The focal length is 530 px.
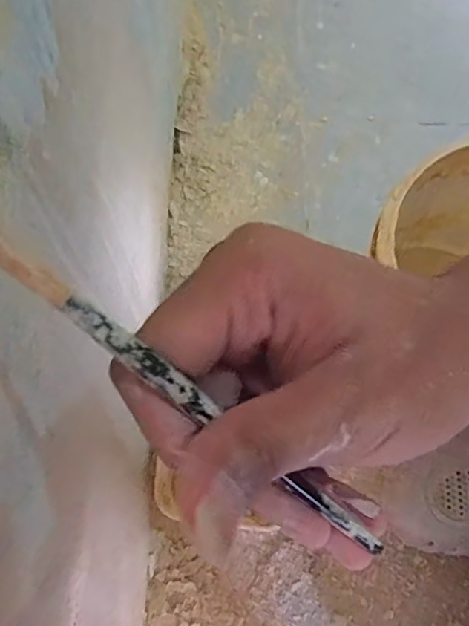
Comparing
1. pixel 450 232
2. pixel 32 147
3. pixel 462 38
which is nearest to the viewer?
pixel 32 147

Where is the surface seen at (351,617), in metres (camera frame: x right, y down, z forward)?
(0.106, 0.275, 0.455)

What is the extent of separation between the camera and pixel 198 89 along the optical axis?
2.076ft

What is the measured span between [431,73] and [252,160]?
0.235 metres

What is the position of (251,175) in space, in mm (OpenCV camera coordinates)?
(18, -146, 604)

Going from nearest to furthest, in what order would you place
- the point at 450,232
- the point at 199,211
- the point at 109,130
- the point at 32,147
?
the point at 32,147 < the point at 109,130 < the point at 450,232 < the point at 199,211

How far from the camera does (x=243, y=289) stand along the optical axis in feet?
0.438

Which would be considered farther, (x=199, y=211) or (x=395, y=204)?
(x=199, y=211)

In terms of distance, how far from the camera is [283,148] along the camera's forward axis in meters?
0.619

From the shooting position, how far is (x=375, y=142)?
2.049 ft

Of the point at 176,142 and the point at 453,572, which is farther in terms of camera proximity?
the point at 176,142

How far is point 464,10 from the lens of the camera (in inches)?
27.05

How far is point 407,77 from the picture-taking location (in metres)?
0.656

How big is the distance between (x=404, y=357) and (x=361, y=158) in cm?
51.8

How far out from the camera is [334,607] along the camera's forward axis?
0.457 meters

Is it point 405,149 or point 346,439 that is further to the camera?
point 405,149

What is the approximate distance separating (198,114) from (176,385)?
0.546 metres

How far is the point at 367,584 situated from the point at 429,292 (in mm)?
407

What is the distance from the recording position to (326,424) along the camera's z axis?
0.129 m

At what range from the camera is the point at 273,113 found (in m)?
0.634

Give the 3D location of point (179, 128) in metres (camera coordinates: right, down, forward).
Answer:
(-0.061, -0.196, 0.604)

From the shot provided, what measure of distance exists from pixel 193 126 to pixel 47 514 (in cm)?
50.4

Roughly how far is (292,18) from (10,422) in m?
0.653
